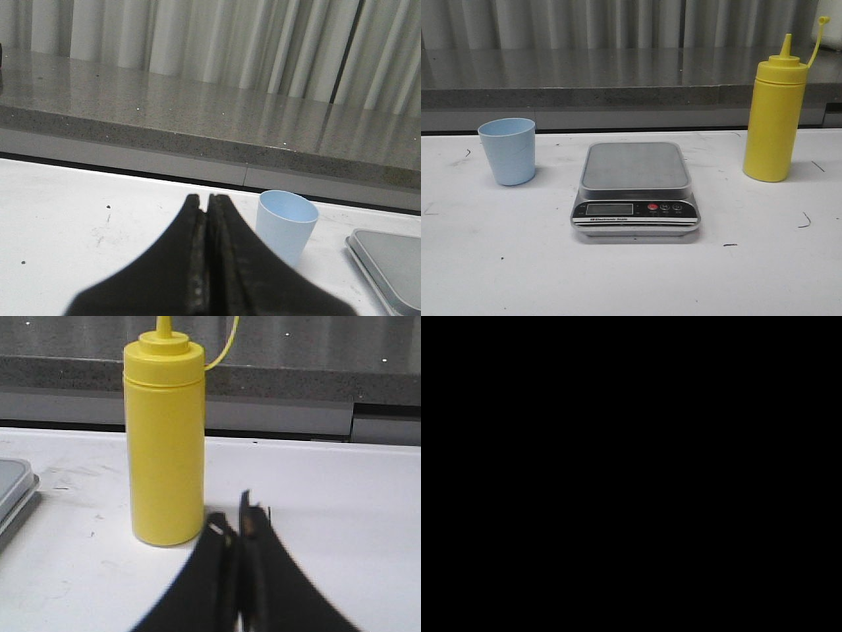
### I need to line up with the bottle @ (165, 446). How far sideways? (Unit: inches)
left 2.1 in

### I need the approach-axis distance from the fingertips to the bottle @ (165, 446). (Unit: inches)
9.4 in

